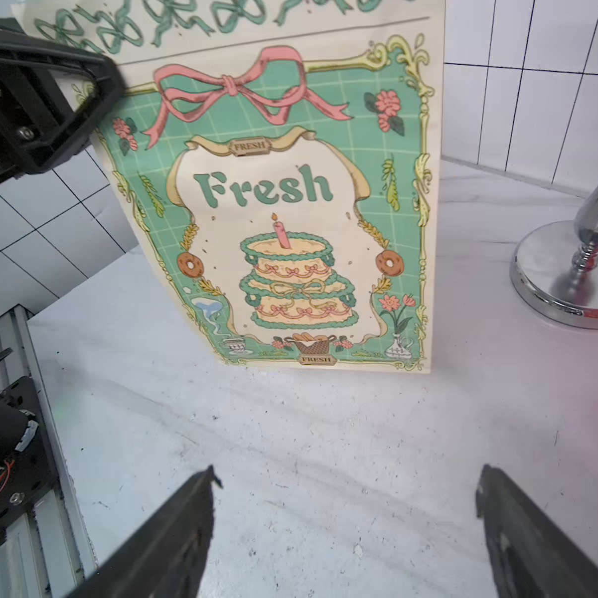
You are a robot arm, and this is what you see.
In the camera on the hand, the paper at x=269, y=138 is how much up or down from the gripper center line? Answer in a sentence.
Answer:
In tool coordinates, the vertical delta from the gripper's pointing axis to the paper is 8 cm up.
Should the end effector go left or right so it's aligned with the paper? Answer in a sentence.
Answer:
The side of the gripper that the paper is on is the left.
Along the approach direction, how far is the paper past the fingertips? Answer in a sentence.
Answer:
Projected onto the approach axis, the distance from the fingertips to the paper comes to 15 cm.
